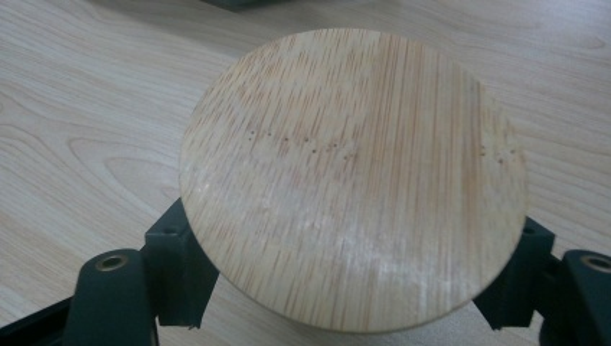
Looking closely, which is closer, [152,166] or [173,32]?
[152,166]

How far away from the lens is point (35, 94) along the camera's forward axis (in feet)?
0.628

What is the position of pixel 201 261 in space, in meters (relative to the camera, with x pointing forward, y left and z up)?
(0.079, 0.026, -0.022)

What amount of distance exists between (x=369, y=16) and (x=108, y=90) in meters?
0.181

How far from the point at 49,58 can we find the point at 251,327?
0.708ft

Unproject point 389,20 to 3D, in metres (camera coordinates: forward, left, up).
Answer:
(0.222, -0.061, 0.109)

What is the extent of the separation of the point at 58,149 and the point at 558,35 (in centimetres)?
32.7

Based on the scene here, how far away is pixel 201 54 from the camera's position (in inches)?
8.10

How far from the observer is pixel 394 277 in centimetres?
5.1

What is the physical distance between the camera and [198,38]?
0.698ft

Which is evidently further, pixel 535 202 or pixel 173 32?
pixel 173 32

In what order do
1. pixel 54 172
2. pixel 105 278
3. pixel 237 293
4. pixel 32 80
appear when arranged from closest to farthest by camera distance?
1. pixel 105 278
2. pixel 237 293
3. pixel 54 172
4. pixel 32 80

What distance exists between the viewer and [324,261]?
0.052 m

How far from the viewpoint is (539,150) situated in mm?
172

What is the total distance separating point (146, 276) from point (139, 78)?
0.171 m

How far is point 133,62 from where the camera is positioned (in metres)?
0.203

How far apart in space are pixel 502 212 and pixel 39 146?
22.0 centimetres

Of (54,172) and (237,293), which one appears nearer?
(237,293)

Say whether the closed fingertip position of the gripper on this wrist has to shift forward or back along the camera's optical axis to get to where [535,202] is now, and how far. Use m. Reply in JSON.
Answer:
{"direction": "forward", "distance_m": 0.046}

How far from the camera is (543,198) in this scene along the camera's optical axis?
159mm

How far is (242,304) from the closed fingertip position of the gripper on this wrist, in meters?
0.065

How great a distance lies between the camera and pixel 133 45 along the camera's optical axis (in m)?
0.210

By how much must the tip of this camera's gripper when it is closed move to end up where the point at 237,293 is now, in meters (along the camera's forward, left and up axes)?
(0.026, 0.039, -0.045)

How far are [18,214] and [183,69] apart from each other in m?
0.118

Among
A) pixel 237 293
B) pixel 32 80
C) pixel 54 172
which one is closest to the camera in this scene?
pixel 237 293

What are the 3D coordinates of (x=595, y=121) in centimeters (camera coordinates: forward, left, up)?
(18.2, -17.1, 3.1)

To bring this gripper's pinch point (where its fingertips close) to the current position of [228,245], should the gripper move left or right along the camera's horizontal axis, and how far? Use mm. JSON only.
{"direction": "left", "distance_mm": 22}
